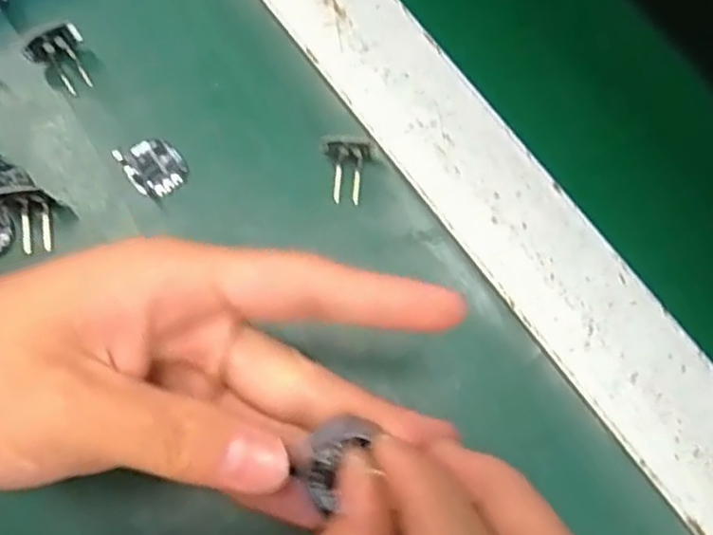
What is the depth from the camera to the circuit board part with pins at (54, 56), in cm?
29.4
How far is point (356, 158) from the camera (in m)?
0.282
